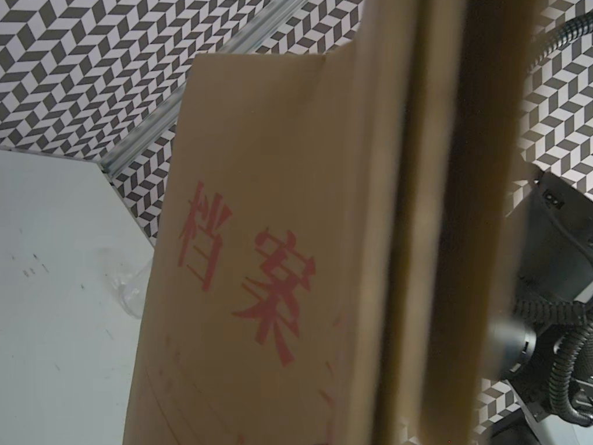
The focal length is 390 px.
Prompt: From the camera, how far is the point at [558, 117]?
a: 125.0 centimeters
b: 67.1 centimeters
Response: b

Prompt: I need to know: is the point at [4, 271] nearer the camera than the point at [585, 253] is?
a: Yes
b: No
Response: b

Prompt: Is the point at [276, 236] or is the point at [50, 64] the farther one from the camera?
a: the point at [50, 64]
b: the point at [276, 236]
Response: a

Prompt: depth from camera for the point at [25, 348]
a: 46.0 centimeters
b: 32.2 centimeters
c: 94.3 centimeters
d: 65.9 centimeters
Response: a

Prompt: Depth to the point at [73, 398], please.
a: 17.2 centimeters
b: 46.9 centimeters
c: 77.5 centimeters
d: 28.4 centimeters
Response: b

Prompt: Please determine how far apart the point at [4, 271] and the point at [50, 64] are.
a: 53.5 centimeters
b: 27.2 centimeters
Response: b

